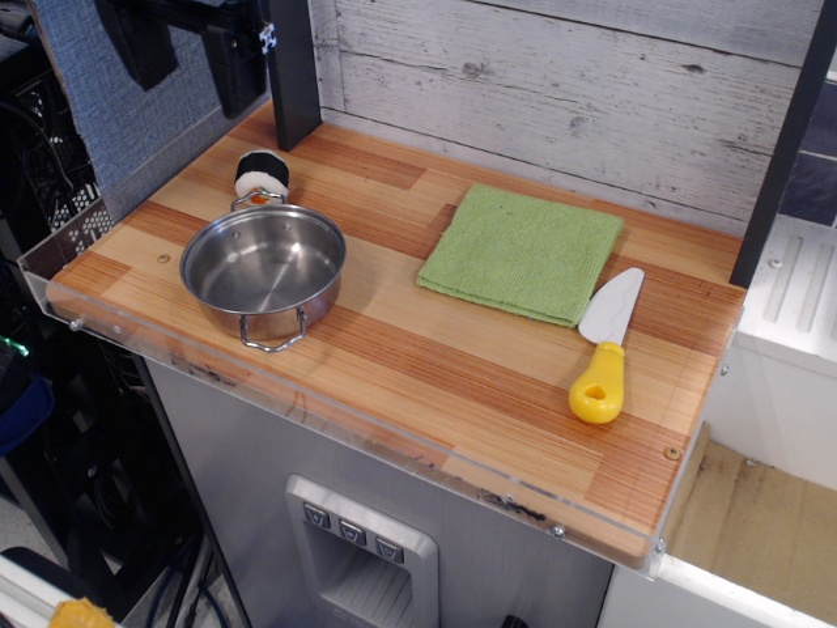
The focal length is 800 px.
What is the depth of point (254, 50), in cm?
35.1
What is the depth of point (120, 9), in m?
0.368
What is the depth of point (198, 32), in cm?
36.1
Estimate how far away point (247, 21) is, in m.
0.344
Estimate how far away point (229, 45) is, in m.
0.345
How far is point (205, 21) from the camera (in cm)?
35.4
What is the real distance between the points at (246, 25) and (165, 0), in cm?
4.7
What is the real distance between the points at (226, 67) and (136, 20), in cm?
6.3
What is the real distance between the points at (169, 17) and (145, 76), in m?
0.043
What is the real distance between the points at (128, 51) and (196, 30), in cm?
4.5
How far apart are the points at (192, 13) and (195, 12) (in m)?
0.001
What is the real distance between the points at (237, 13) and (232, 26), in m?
0.006
